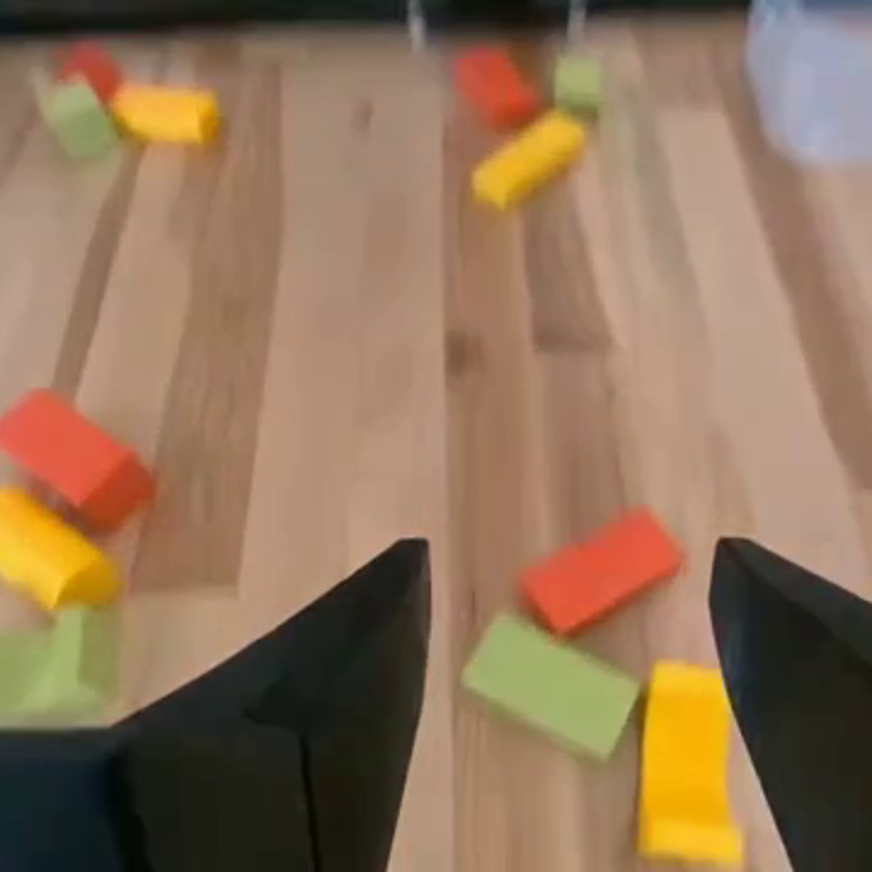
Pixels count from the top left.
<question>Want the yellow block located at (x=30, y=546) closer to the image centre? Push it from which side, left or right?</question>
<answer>left</answer>
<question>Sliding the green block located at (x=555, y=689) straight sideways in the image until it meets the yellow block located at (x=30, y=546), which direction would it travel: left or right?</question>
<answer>left</answer>
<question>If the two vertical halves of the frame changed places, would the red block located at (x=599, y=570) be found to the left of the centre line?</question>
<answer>yes</answer>
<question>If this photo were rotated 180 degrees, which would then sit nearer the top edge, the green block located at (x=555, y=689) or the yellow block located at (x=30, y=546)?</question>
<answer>the green block</answer>
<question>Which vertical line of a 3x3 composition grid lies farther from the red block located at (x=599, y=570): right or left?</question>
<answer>left</answer>
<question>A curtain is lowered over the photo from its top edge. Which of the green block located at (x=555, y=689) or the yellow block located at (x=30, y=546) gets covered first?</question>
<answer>the yellow block</answer>
